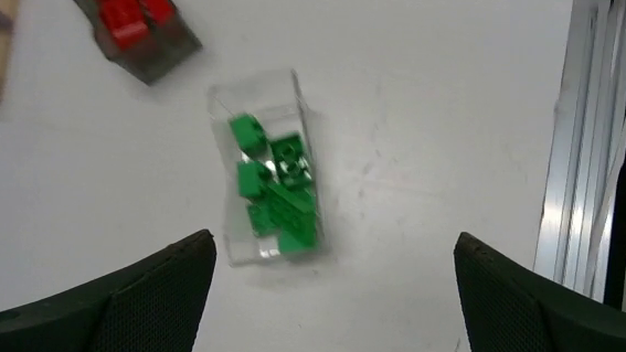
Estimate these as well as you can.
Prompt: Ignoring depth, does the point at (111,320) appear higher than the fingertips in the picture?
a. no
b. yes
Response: a

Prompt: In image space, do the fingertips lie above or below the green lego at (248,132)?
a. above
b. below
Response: b

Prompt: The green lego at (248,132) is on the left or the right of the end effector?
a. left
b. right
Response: a

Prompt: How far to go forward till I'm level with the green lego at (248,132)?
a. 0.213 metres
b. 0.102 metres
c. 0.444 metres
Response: a

